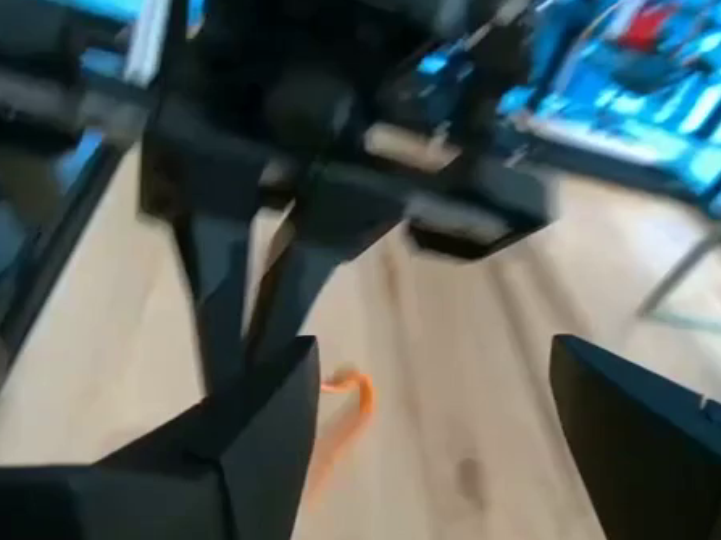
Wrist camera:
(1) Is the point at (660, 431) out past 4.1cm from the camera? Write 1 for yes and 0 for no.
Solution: 1
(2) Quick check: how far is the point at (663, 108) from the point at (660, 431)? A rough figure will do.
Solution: roughly 328cm
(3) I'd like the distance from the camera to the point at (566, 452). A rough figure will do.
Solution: roughly 34cm
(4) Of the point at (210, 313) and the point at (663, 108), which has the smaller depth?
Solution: the point at (210, 313)
